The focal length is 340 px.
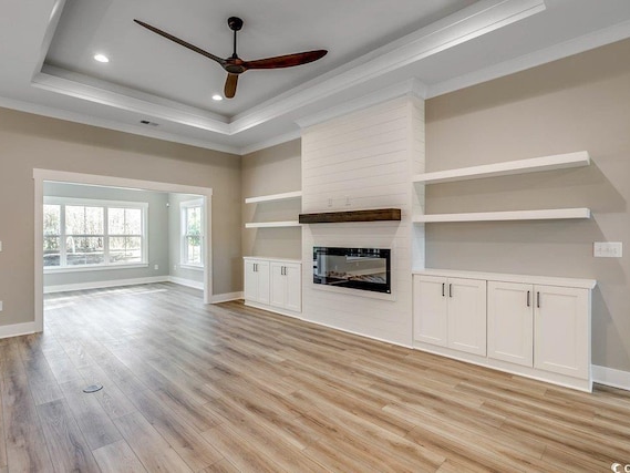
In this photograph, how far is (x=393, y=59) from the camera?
3.68 metres

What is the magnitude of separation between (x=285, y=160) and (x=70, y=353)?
4196 mm

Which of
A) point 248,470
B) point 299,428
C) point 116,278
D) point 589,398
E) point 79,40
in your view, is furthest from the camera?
point 116,278

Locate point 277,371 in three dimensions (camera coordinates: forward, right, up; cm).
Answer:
(326, -37, -131)

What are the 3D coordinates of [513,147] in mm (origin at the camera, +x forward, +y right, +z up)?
(3563, 2027, 910)

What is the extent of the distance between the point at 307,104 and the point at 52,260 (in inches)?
286

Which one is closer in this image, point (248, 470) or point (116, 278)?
point (248, 470)

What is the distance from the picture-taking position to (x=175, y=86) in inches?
182

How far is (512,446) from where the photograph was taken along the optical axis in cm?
216

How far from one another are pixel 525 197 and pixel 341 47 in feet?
8.19

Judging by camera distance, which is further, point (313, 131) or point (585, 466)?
point (313, 131)

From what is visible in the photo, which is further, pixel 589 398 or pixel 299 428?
pixel 589 398

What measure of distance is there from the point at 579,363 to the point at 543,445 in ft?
3.67

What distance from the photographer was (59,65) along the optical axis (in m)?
3.97

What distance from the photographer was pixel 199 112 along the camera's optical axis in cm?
544

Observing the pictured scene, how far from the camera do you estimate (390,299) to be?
415cm

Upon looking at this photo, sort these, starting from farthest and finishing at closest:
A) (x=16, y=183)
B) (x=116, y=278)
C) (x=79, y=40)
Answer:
(x=116, y=278) → (x=16, y=183) → (x=79, y=40)

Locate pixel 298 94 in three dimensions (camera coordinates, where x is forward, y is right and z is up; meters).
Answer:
(4.63, -0.24, 1.95)

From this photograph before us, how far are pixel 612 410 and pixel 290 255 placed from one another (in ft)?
14.4

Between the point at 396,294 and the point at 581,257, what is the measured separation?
1.78 metres

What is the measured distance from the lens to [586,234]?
3152mm

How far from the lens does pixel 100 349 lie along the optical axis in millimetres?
3785

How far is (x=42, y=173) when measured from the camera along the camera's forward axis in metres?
4.50
